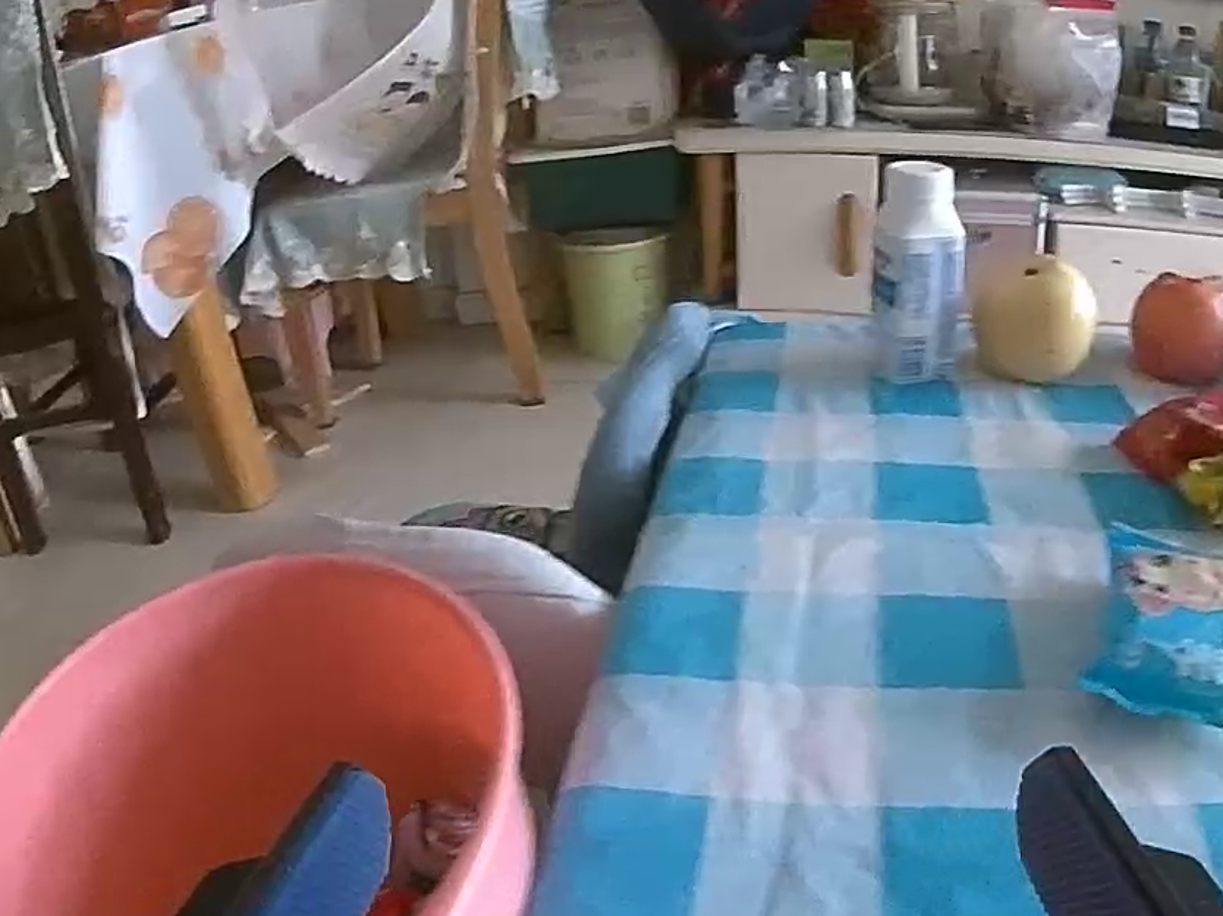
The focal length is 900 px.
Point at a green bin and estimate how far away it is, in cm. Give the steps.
Position in the image: (610, 289)
Edge pixels: (566, 296), (668, 294)
Size in the image = sqrt((668 - 566)^2 + (296 - 294)^2) = 102 px
Physical size: about 19.7 cm
Distance from the camera = focal length * physical size / size in the image = 900 * 19.7 / 102 = 173.8 cm
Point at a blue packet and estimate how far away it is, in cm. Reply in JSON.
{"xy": [1178, 630], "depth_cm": 30.4}
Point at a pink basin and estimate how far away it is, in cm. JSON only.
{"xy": [229, 726], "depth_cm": 33.3}
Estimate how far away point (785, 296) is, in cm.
154.9
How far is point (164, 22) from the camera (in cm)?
104.5
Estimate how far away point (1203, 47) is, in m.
1.399
